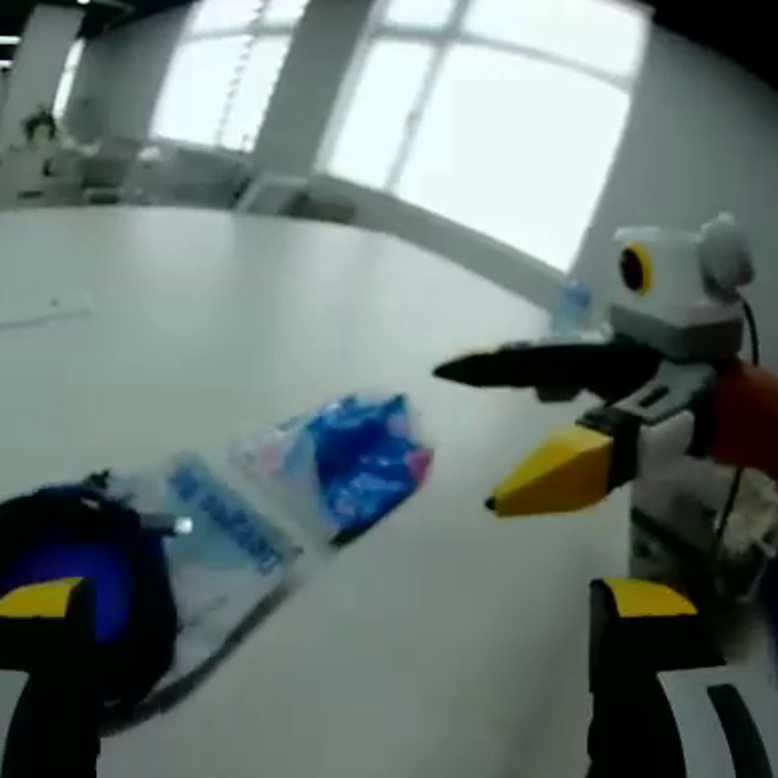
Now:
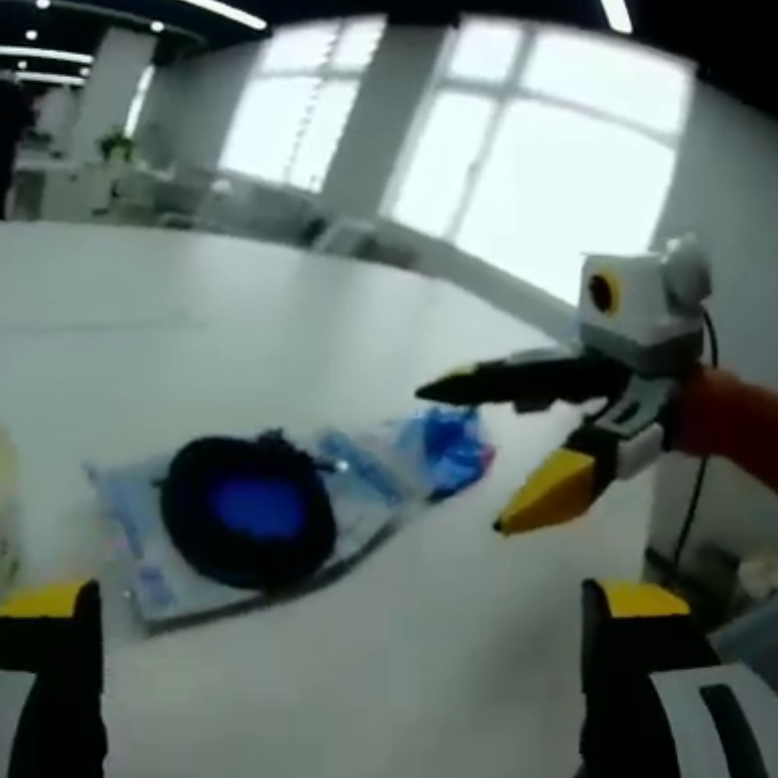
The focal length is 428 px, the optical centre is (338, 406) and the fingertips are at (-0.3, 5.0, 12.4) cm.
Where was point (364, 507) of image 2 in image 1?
[224, 579]
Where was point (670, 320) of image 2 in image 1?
[706, 302]
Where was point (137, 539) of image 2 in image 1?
out of view
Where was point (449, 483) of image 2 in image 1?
[364, 511]
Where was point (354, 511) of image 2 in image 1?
[209, 588]
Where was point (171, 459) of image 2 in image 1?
out of view
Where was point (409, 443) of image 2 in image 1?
[298, 465]
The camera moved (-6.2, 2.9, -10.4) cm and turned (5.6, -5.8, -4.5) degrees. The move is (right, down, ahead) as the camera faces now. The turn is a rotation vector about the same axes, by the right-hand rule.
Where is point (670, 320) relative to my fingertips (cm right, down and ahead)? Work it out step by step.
Same point in image 1: (706, 302)
Lens distortion: too large to triangulate
Depth ≈ 17.9 cm
Right of the camera ≈ 18.2 cm
Down from the camera ≈ -4.7 cm
From the fingertips = (right, down, depth) - fingertips = (18.2, -4.7, 17.9) - (-0.3, 5.0, 12.4) = (18.5, -9.7, 5.5) cm
If I closed now, would that point be between the fingertips? no
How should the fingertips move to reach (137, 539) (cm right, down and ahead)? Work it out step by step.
Same point in image 1: out of view, so can't triangulate
Depth ≈ 19.9 cm
Right of the camera ≈ -10.5 cm
Down from the camera ≈ 7.0 cm
From the fingertips = (right, down, depth) - fingertips = (-10.5, 7.0, 19.9) - (-0.3, 5.0, 12.4) = (-10.2, 2.0, 7.5) cm
If I closed now, would that point be between the fingertips? no
